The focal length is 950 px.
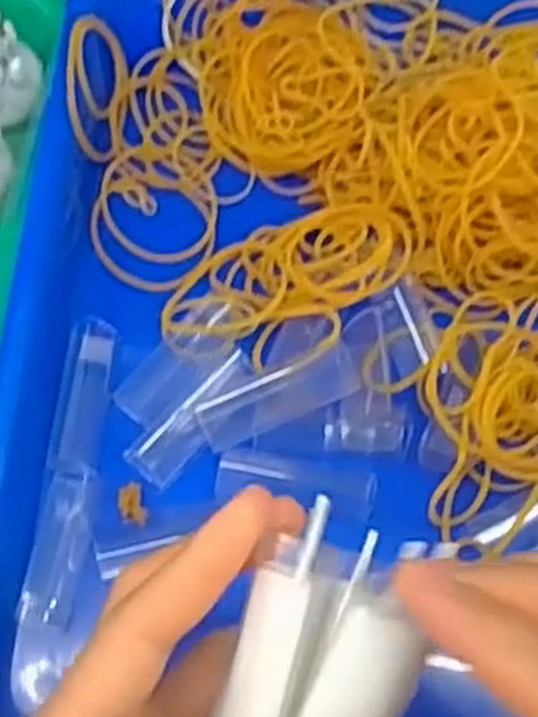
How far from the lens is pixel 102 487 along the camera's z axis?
1.063 ft

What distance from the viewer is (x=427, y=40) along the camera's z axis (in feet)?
1.342

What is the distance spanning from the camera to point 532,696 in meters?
0.188

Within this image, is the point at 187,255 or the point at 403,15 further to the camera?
the point at 403,15

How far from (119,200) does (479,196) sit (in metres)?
0.133

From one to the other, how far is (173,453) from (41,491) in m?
0.049

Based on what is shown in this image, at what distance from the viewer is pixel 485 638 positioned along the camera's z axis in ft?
0.636

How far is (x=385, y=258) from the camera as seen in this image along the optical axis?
35.4 cm

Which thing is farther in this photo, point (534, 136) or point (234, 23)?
point (234, 23)

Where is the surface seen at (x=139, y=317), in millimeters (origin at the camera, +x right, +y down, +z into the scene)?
(-50, -15, 360)

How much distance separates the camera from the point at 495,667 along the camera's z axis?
19.0 centimetres

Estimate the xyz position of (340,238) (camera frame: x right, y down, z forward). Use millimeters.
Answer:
(26, -44, 371)

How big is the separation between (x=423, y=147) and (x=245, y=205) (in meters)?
0.069

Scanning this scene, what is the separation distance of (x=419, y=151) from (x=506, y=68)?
4.7cm

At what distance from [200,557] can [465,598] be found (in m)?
0.061

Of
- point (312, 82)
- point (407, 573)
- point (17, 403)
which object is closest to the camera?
point (407, 573)

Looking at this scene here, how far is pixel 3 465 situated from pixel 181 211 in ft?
0.417

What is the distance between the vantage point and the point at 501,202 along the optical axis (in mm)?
351

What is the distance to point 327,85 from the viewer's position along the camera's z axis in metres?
0.391

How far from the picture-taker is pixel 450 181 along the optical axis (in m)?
0.361

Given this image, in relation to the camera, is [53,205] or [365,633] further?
[53,205]

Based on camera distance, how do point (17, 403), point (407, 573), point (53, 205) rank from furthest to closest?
1. point (53, 205)
2. point (17, 403)
3. point (407, 573)

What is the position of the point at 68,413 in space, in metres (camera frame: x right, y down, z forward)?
(-0.073, 0.020, 0.336)
